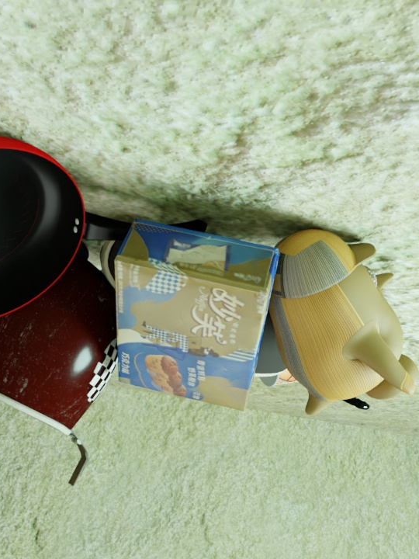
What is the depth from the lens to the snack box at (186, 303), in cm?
77.3
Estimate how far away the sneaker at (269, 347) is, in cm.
91.6
